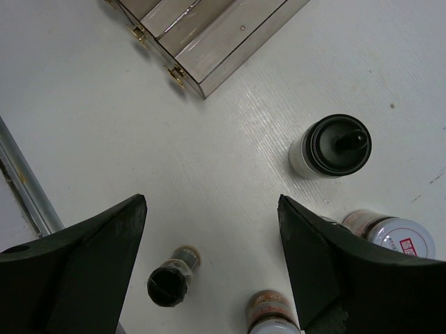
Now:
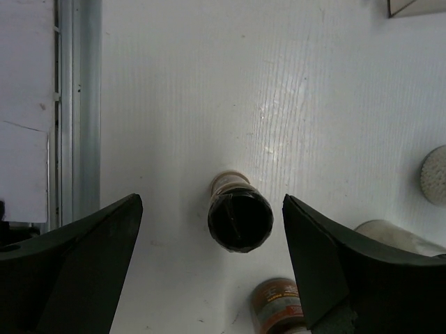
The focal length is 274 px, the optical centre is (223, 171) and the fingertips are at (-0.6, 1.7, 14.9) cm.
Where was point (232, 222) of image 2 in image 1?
[159, 290]
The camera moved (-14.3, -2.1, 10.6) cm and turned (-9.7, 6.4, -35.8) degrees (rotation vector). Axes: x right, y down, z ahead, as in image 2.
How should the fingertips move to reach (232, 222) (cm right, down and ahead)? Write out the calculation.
Match in image 1: (159, 290)
Lens distortion: small
Corrected for the turn = (159, 290) rotated by (9.7, -6.4, 35.8) degrees = (86, 177)
Parallax in x = 86 - 232 = -146 px
Pixels from centre = 86 - 223 = -137 px
Depth = (focal length * move right - pixels from centre * move ahead) / parallax = (274 * (-14.3) - (-137) * 10.6) / (-146) = (-3918.2 - (-1452.2)) / (-146) = -2466 / (-146) = 16.9 cm
Right of the camera = (x - centre x) * depth / focal length = (232 - 223) * 16.9 / 274 = 0.6 cm
Down from the camera = (y - centre y) * depth / focal length = (222 - 171) * 16.9 / 274 = 3.1 cm
From the fingertips = (right, down, depth) - fingertips = (0.6, 3.1, 16.9) - (-0.6, 1.7, 14.9) = (1.2, 1.4, 2.0) cm
Between the fingers? no
